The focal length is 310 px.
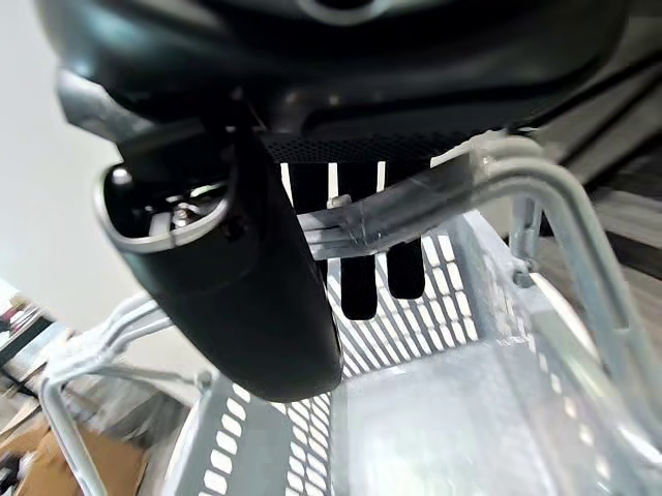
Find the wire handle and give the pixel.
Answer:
(486, 185)

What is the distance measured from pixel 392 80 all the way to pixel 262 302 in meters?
0.047

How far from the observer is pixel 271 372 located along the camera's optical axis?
0.271 feet

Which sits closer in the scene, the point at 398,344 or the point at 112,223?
the point at 112,223

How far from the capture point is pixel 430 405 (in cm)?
35.4

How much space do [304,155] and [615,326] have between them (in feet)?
0.361

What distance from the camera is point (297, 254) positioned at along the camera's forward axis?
68 millimetres

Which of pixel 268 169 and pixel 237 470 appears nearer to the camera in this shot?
pixel 268 169

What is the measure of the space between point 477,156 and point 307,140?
0.044 metres

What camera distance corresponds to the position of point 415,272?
0.132 m

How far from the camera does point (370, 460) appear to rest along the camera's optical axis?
34.3 cm

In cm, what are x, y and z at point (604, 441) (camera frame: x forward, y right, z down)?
(12.7, 11.4, 7.6)

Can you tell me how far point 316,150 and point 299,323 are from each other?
4.1 cm

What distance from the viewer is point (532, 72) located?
0.048 metres

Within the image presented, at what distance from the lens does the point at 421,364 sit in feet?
1.271

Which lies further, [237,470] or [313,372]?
[237,470]

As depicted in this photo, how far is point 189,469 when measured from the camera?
0.738ft

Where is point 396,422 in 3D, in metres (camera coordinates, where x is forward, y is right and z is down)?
(0.361, 0.077, 0.190)
